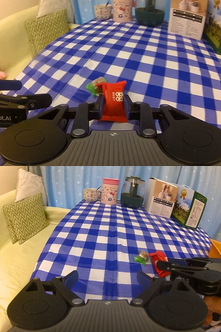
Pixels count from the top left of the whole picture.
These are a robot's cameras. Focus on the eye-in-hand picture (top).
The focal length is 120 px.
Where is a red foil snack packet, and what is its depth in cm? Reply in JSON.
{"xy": [114, 102], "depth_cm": 13.6}
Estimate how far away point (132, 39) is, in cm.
34.0
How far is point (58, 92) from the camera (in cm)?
19.7
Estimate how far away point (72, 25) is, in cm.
107.0
